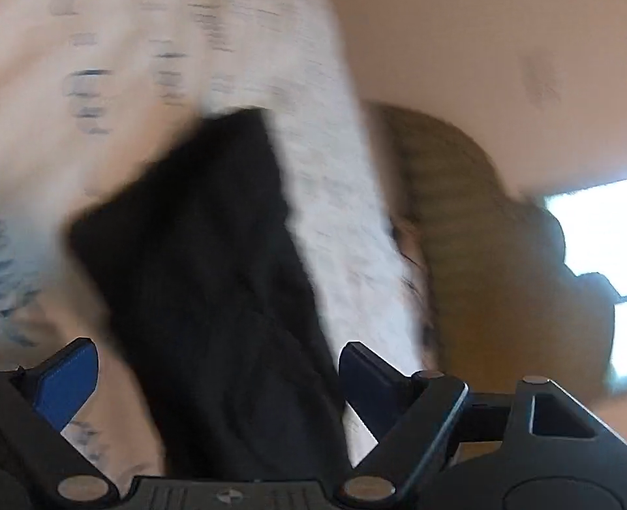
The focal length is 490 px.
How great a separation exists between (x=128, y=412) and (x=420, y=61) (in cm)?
143.7

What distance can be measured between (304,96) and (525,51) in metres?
1.177

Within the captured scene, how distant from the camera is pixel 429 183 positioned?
1534 mm

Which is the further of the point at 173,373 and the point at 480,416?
the point at 173,373

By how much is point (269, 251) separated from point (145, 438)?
4.82 inches

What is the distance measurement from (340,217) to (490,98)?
1113mm

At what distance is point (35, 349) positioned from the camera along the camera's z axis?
0.420ft

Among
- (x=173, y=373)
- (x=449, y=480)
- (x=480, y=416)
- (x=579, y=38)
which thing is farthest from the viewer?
(x=579, y=38)

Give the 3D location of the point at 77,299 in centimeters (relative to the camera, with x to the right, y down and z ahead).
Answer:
(-7.8, 1.6, 14.8)

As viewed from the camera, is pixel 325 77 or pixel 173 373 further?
pixel 325 77

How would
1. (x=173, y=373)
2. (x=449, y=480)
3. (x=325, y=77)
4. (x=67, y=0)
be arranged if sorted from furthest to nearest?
(x=325, y=77) → (x=173, y=373) → (x=67, y=0) → (x=449, y=480)

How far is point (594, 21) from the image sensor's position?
3.943ft

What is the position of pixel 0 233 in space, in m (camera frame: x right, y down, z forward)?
(-0.089, -0.006, 0.119)

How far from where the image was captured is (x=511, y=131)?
1438 mm

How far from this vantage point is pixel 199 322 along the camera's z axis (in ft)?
0.673

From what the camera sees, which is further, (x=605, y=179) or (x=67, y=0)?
(x=605, y=179)

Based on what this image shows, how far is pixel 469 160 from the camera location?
4.842ft

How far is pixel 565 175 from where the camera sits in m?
1.477

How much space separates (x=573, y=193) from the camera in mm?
1510

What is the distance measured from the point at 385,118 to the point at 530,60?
51.4 cm

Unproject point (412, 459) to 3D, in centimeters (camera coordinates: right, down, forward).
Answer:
(1.7, 3.2, 7.2)

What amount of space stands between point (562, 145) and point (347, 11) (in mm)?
816

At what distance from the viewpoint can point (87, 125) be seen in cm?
15.8
